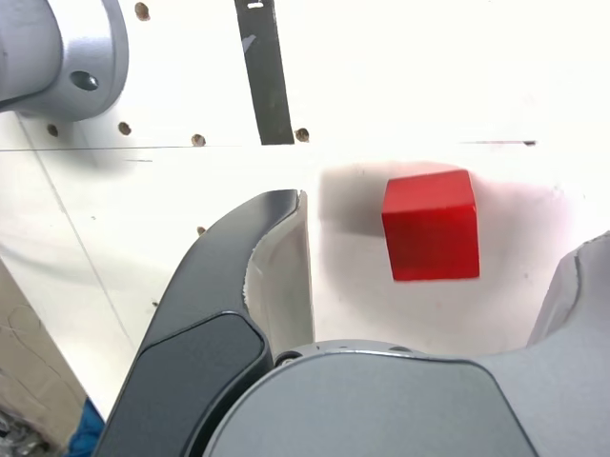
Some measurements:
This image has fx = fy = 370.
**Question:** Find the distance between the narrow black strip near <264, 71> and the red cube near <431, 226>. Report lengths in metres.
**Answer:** Roughly 0.113 metres in a straight line.

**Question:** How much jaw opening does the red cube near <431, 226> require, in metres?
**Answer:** roughly 0.040 metres

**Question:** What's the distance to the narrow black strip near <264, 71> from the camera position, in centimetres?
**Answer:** It's about 19.0 centimetres away.

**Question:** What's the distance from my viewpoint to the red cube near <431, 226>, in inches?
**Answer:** I'd estimate 6.6 inches.

